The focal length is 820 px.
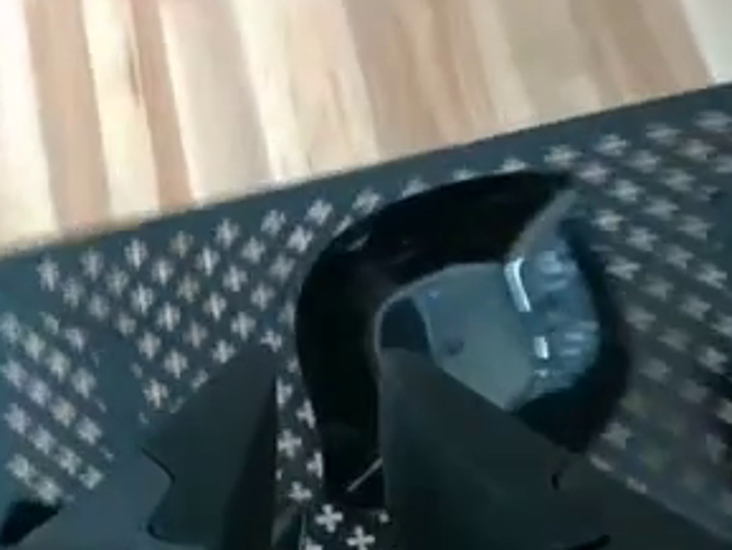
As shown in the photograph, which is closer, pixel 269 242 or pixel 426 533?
pixel 426 533

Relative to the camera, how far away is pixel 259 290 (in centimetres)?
26.9

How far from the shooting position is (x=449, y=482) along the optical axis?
0.080m

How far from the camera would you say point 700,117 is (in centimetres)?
27.4

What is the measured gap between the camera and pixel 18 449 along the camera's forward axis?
0.852 ft

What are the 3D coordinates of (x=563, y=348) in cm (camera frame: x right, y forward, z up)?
(5.6, 24.6, -2.1)

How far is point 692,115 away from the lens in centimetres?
27.4

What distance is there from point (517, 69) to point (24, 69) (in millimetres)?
276

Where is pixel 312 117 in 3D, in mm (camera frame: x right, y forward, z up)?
(-29, 433, 83)

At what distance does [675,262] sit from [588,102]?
0.184 m

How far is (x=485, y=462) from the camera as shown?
7.5cm

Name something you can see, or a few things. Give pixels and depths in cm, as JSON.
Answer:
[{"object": "rounded mini shaped plate", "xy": [467, 302], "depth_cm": 25.0}]

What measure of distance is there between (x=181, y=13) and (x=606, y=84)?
233mm

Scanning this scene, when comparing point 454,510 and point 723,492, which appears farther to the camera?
point 723,492

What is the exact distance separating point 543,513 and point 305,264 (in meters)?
0.207

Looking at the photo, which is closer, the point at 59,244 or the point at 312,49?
the point at 59,244

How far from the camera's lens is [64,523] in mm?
59

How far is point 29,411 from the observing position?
263 mm
